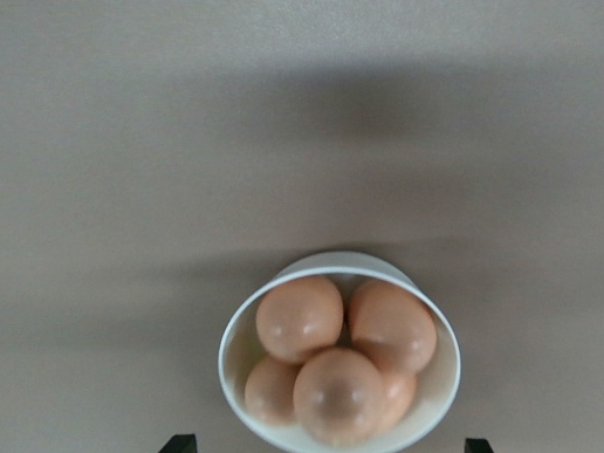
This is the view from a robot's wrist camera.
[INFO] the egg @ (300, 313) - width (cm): 4
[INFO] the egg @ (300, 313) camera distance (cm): 21
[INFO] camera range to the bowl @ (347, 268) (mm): 213
